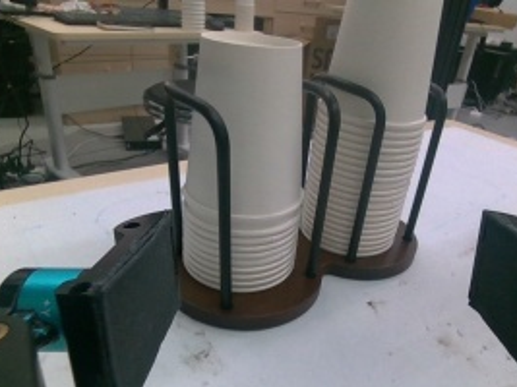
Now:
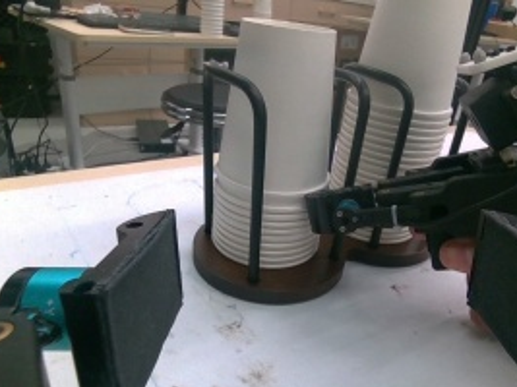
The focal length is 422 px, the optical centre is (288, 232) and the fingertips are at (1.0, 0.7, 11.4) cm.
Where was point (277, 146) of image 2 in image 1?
[243, 168]
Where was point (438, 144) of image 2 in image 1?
[413, 154]
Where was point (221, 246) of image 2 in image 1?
[192, 270]
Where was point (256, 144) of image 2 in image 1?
[220, 169]
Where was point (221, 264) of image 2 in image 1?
[192, 289]
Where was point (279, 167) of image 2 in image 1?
[247, 189]
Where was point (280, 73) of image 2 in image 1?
[244, 92]
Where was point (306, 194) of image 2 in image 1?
[277, 216]
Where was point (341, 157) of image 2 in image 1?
[315, 170]
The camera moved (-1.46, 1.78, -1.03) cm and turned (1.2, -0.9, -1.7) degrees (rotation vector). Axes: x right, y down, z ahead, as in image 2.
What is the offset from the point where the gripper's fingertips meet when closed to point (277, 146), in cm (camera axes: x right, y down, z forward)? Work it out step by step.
In image 1: (243, 168)
Lens distortion: small
Without the rotation = (243, 168) rotated by (-1.2, 0.9, 1.7) degrees = (252, 176)
Parallax in y = 176 - 146 = 30 px
Pixels from centre = 176 - 232 = -56 px
Depth = (focal length × move down - pixels from centre × move ahead) / parallax = (422 × 1.78 - (-56) × (-1.03)) / 30 = (751.16 - 57.68) / 30 = 693.48 / 30 = 23.1 cm
Right of the camera = (x - centre x) × depth / focal length = (277 - 288) × 23.1 / 422 = -0.6 cm
Down from the camera = (y - centre y) × depth / focal length = (146 - 232) × 23.1 / 422 = -4.7 cm
Offset = (right, down, depth) - fingertips = (-0.6, -4.7, 23.1) - (1.0, 0.7, 11.4) = (-1.6, -5.4, 11.7) cm
Would closing now pinch that exact spot? no
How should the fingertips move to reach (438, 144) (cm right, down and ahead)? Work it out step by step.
In image 1: (413, 154)
Lens distortion: small
Without the rotation = (413, 154) rotated by (-1.2, 0.9, 1.7) degrees = (422, 167)
Parallax in y = 167 - 144 = 23 px
Pixels from centre = 167 - 232 = -65 px
Depth = (focal length × move down - pixels from centre × move ahead) / parallax = (422 × 1.78 - (-65) × (-1.03)) / 23 = (751.16 - 66.95) / 23 = 684.21 / 23 = 29.7 cm
Right of the camera = (x - centre x) × depth / focal length = (438 - 288) × 29.7 / 422 = 10.6 cm
Down from the camera = (y - centre y) × depth / focal length = (144 - 232) × 29.7 / 422 = -6.2 cm
Offset = (right, down, depth) - fingertips = (10.6, -6.2, 29.7) - (1.0, 0.7, 11.4) = (9.6, -6.9, 18.3) cm
Would closing now pinch that exact spot? no
